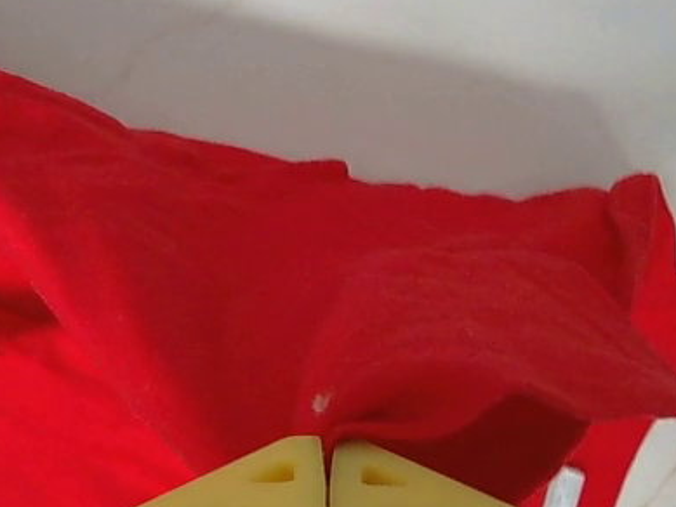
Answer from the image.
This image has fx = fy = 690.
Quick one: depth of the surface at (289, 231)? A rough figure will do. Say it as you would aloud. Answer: two hundred forty-nine millimetres
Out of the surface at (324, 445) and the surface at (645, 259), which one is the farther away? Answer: the surface at (645, 259)
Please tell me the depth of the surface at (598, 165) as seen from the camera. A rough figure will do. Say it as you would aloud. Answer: two hundred seventy-one millimetres
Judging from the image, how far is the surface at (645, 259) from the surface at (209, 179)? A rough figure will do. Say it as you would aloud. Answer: one hundred sixty-three millimetres
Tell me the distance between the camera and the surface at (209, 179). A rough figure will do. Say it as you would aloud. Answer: two hundred fifty-nine millimetres
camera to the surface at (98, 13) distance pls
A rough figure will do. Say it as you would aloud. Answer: two hundred seventy-eight millimetres
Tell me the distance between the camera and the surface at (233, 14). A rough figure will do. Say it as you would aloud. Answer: two hundred seventy-six millimetres
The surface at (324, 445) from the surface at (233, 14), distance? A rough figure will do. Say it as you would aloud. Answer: two hundred twenty-eight millimetres
